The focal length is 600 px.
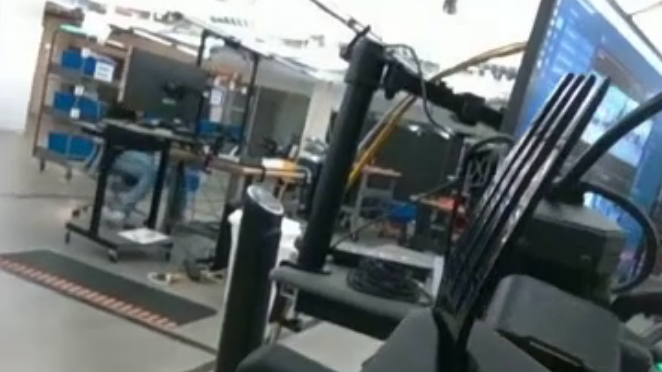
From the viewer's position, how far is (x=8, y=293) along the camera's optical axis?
10.742 ft

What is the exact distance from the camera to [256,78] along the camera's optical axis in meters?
5.49

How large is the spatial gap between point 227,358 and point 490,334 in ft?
6.38

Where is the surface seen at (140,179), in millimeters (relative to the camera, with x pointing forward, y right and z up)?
(4881, -1488, 40)

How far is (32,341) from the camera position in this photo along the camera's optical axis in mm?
2798

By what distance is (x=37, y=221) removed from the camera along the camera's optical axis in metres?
4.78

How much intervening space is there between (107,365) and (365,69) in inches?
89.01

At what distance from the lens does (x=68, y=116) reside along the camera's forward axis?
19.607ft

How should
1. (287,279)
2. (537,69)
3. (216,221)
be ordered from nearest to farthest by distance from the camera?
(537,69) → (287,279) → (216,221)

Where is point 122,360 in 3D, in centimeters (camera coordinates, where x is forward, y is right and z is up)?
(278.5, -95.5, -80.4)

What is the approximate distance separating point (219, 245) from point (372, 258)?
3.50 meters

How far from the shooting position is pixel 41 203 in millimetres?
5358

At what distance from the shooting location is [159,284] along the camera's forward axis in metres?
3.94

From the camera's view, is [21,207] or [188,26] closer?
[21,207]

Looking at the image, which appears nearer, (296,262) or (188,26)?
(296,262)

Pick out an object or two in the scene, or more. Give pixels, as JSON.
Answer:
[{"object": "dark fork", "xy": [519, 188]}]

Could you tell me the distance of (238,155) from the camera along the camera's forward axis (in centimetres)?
506.8

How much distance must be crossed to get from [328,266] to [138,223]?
4.16 meters
